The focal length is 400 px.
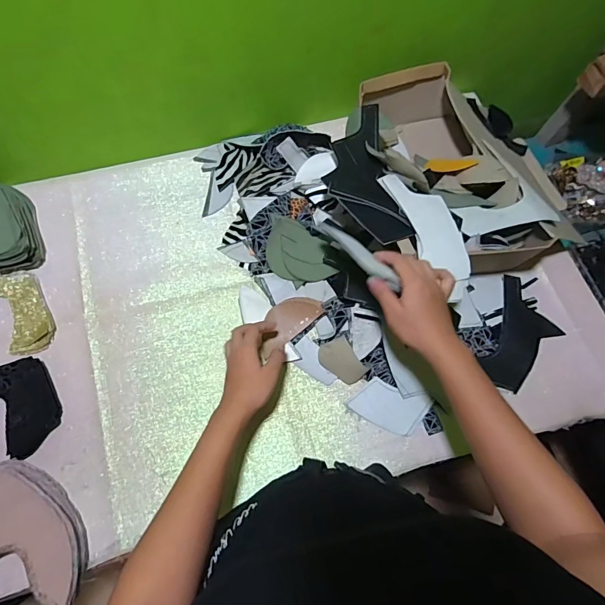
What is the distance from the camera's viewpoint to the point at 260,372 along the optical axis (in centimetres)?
47.4

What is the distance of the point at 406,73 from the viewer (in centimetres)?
66.5

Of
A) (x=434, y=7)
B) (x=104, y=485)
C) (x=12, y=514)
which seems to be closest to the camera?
(x=12, y=514)

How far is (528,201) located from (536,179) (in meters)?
0.20

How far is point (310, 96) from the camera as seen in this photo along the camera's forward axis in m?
0.72

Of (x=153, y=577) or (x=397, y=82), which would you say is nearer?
(x=153, y=577)

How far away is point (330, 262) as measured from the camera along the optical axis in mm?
601

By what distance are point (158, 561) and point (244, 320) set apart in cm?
32.5

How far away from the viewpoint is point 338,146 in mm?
577

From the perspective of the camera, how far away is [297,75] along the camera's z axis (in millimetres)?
669

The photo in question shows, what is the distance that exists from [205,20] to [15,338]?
53.5cm

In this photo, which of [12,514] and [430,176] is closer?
[12,514]

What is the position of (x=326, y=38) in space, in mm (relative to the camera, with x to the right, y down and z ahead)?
(36, -425, 624)

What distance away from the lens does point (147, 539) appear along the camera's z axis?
0.36m

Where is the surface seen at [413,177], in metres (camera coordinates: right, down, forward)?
(0.152, -0.176, 0.557)

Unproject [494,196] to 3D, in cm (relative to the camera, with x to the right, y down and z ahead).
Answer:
(28.6, -16.1, 60.9)

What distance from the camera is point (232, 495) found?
529 millimetres

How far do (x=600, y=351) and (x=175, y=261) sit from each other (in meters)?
0.66

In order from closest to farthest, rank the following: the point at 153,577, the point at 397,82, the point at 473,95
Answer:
the point at 153,577 → the point at 397,82 → the point at 473,95

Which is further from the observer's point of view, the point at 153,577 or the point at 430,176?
the point at 430,176

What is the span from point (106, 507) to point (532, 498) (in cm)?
49.1

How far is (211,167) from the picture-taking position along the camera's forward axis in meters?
0.68

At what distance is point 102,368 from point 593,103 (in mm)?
1212
